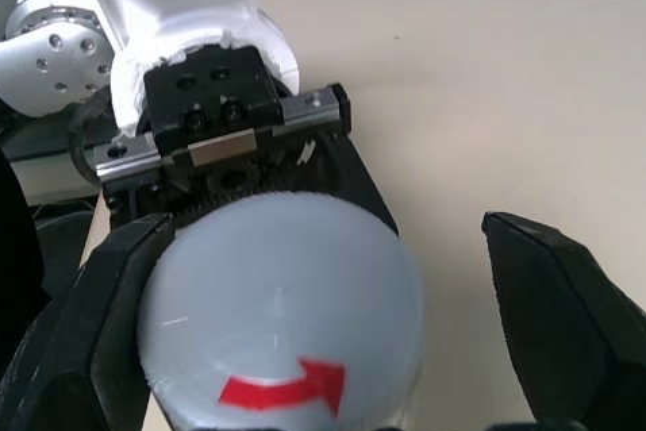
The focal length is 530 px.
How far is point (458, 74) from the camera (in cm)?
39.4
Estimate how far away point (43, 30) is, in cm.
20.6
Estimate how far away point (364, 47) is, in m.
0.441
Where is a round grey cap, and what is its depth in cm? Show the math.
Location: (283, 311)
Endpoints: (138, 322), (425, 322)
Size in the image = 425 − 138 = 287 px
Physical size ≈ 5.0 cm
Depth = focal length × physical size ÷ size in the image = 530 × 5.0 ÷ 287 = 9.2 cm
